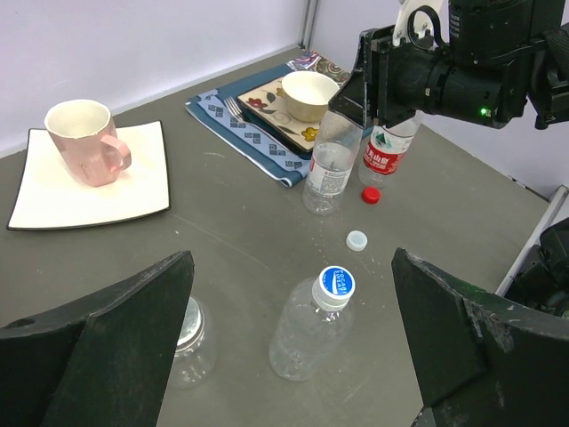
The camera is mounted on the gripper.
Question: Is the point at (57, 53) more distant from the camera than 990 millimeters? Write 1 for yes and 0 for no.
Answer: 0

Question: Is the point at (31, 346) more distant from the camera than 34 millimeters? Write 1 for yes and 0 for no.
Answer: 1

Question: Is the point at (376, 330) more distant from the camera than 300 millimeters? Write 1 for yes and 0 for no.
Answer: 1

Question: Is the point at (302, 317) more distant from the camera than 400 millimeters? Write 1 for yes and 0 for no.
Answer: 0

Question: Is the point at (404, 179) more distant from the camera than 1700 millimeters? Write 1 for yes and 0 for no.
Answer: 0

